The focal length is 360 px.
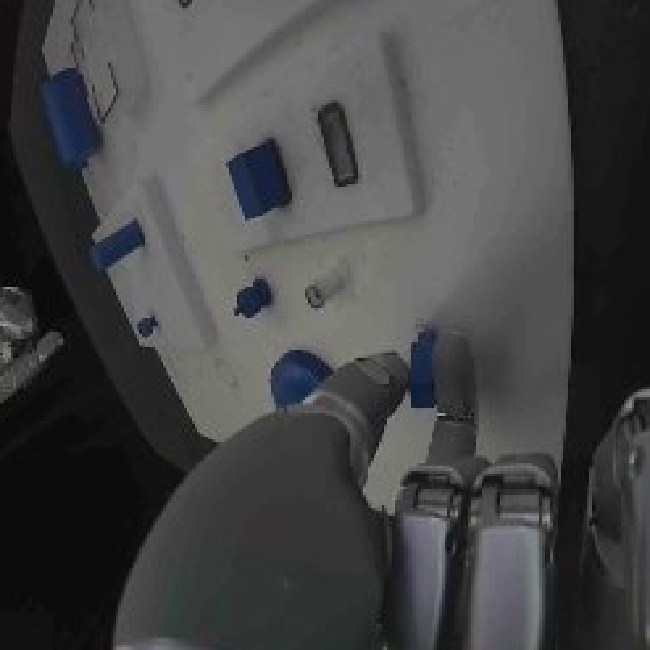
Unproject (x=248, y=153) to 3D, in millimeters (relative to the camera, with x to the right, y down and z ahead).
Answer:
(-31, -55, 137)

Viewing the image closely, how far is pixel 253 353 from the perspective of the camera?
246mm

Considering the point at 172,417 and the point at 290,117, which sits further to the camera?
the point at 172,417

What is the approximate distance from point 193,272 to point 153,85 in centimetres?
10.3

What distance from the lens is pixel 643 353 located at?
0.286ft

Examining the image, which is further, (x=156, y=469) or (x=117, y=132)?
(x=156, y=469)

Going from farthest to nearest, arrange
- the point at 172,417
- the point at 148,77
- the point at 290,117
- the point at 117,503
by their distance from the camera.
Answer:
the point at 117,503, the point at 172,417, the point at 148,77, the point at 290,117

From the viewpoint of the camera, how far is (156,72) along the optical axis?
184 mm

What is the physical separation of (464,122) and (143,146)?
0.686ft

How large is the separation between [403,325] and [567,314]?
0.225 feet

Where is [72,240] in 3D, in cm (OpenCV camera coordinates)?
(-36.4, -11.3, 44.9)

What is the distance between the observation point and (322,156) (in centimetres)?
13.3

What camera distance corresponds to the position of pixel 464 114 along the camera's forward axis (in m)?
0.10

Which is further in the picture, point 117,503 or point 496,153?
point 117,503

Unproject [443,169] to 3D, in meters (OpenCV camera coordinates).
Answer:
(0.038, -0.044, 0.113)

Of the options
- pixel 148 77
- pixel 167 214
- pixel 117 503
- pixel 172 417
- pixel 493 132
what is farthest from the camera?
pixel 117 503

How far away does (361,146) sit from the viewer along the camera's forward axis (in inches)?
4.76

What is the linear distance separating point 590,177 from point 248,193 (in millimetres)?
121

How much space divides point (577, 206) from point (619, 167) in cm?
1.6

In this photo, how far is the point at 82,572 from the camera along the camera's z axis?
0.56 meters

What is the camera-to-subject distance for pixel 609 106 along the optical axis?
73 mm

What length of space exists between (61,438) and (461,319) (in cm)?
73.1

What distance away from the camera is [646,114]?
0.222 feet
